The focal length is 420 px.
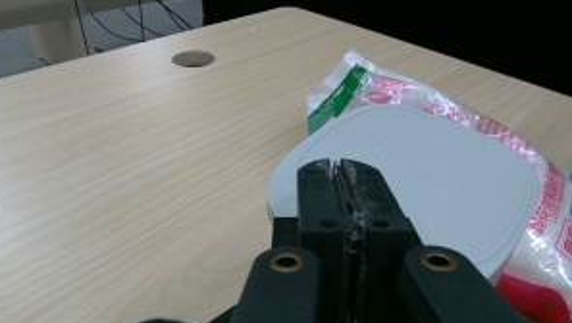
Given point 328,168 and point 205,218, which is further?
point 205,218

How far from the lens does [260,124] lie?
1.233 ft

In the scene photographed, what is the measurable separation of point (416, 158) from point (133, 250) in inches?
7.33

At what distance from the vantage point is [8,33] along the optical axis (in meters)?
1.581

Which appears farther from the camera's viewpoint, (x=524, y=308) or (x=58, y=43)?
(x=58, y=43)

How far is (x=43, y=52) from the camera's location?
1557mm

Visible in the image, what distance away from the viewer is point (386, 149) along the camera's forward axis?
5.41 inches

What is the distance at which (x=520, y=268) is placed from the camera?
8.06 inches

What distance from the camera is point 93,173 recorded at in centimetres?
30.8

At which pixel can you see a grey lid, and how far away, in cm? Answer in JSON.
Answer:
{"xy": [432, 181], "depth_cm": 12.1}

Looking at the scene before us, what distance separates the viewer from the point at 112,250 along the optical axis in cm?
25.1

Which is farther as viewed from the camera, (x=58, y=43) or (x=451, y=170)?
(x=58, y=43)

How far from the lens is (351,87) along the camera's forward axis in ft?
1.008

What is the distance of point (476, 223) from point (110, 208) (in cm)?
24.0

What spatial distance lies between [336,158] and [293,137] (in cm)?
23.2

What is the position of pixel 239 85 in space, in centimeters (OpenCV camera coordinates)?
(-4.7, -7.8, 43.5)

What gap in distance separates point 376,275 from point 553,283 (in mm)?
172

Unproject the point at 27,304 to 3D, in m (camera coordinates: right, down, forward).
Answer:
(-0.133, 0.074, 0.220)
